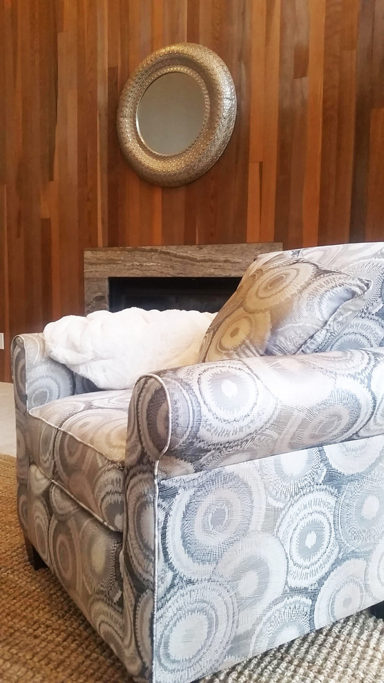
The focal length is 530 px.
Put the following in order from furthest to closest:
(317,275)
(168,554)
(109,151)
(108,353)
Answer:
(109,151), (108,353), (317,275), (168,554)

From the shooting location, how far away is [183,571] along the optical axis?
2.61 feet

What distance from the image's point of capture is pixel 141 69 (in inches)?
109

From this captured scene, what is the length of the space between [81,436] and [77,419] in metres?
0.08

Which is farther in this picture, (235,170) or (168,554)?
(235,170)

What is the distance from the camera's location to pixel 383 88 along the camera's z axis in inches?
87.6

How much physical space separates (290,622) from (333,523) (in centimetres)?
19

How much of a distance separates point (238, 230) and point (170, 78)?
2.85ft

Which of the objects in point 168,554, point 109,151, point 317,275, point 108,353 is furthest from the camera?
point 109,151

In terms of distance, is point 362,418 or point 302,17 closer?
point 362,418

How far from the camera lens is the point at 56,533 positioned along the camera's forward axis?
1121mm

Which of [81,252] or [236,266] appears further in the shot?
[81,252]

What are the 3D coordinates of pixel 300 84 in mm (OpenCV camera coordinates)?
(492, -1172, 2410)

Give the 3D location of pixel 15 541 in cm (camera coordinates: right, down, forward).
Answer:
(-50, 57, 149)

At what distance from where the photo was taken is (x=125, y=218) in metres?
2.96

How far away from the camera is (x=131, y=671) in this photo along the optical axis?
2.75 feet

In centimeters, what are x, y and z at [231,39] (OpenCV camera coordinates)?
(19, -145, 255)

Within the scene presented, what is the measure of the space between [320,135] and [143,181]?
38.6 inches

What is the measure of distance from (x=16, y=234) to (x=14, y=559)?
7.98ft

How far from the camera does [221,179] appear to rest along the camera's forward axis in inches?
104

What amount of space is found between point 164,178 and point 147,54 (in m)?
0.68

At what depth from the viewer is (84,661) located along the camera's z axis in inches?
40.3

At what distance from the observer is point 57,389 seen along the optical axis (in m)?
1.37
